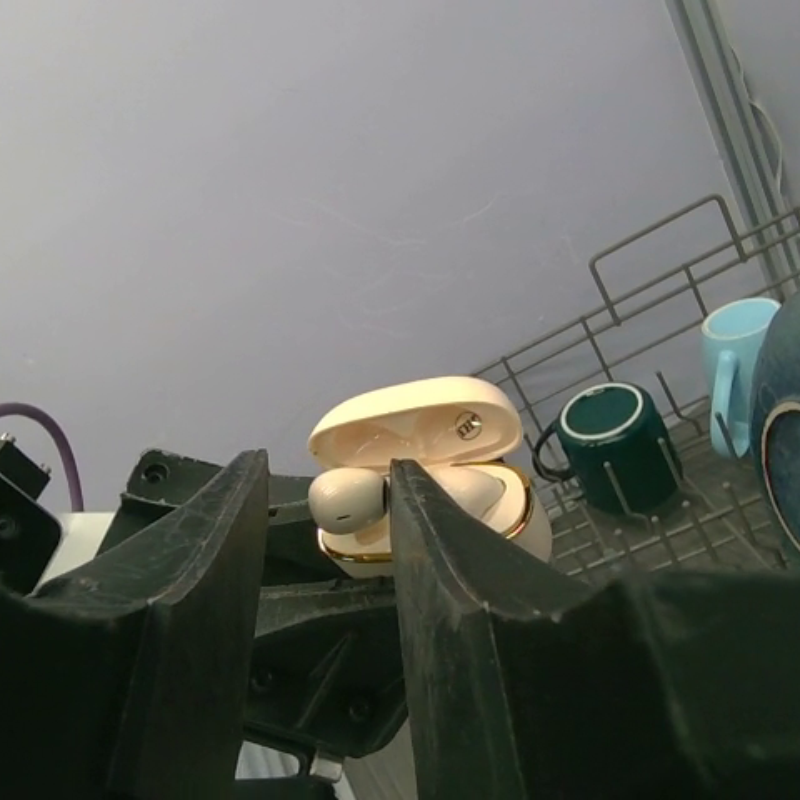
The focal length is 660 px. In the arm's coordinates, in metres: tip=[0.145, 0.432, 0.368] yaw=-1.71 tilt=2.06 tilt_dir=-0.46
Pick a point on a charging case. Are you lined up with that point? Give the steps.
Charging case: at (437, 420)
Spot straight below the gripper: (338, 497)
Gap right in the image ~ 0.029 m
Gap up in the image ~ 0.000 m
Image right, in the arm's axes = (cos(yaw), sin(yaw)) = (cos(-1.71), sin(-1.71)) = (-0.139, -0.990)
Image up, in the arm's axes = (-sin(yaw), cos(yaw)) = (0.990, -0.139)
Move = gap right * image right + gap up * image up = 0.029 * (-0.139, -0.990) + 0.000 * (0.990, -0.139) = (-0.004, -0.029) m
Goal = tip + move = (0.145, 0.432) + (-0.004, -0.029) = (0.141, 0.403) m
Length of the move = sqrt((-0.004)**2 + (-0.029)**2) = 0.029 m
Lined up (within 0.02 m)? 0.029 >= 0.02, so no
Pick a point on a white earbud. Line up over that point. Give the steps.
White earbud: at (347, 495)
Spot straight below the gripper: (338, 497)
Gap right in the image ~ 0.004 m
Gap up in the image ~ -0.004 m
Image right, in the arm's axes = (cos(yaw), sin(yaw)) = (cos(-1.71), sin(-1.71)) = (-0.139, -0.990)
Image up, in the arm's axes = (-sin(yaw), cos(yaw)) = (0.990, -0.139)
Move = gap right * image right + gap up * image up = 0.004 * (-0.139, -0.990) + (-0.004) * (0.990, -0.139) = (-0.005, -0.003) m
Goal = tip + move = (0.145, 0.432) + (-0.005, -0.003) = (0.140, 0.429) m
Length of the move = sqrt((-0.005)**2 + (-0.003)**2) = 0.006 m
Already lined up (within 0.02 m)? 0.006 < 0.02, so yes
